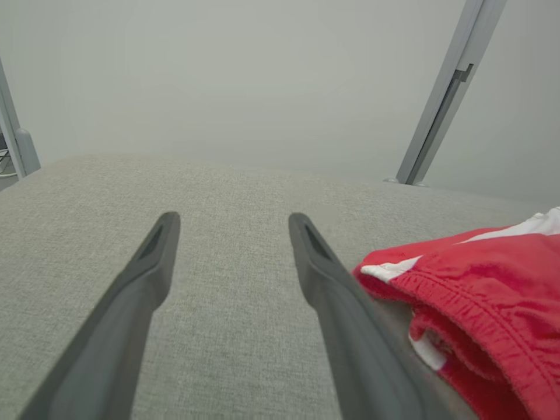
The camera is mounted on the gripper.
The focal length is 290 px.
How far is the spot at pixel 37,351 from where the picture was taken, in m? 0.151m
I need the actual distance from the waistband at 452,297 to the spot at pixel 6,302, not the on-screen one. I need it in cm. 27.9cm
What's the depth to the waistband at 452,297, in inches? 6.6in
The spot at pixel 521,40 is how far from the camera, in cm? 56.3cm
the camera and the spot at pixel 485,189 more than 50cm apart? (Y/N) Y
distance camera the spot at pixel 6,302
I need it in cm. 17.1cm
